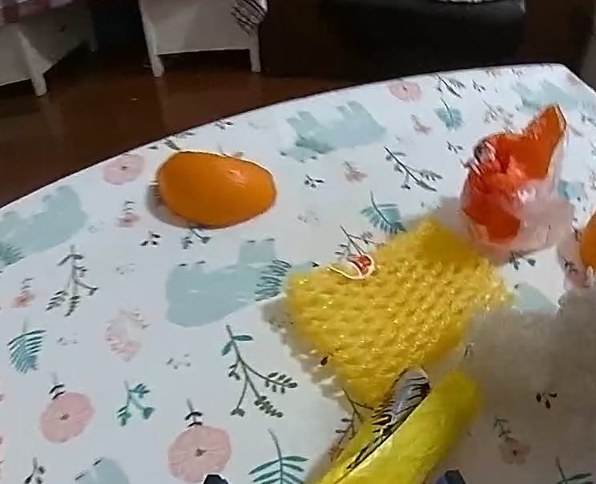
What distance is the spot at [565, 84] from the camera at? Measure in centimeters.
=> 35.2
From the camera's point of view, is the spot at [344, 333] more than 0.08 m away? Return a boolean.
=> True
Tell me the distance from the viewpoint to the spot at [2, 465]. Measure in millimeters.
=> 151
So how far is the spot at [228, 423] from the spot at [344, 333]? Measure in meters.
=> 0.053
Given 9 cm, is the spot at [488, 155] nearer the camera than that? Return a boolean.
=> False
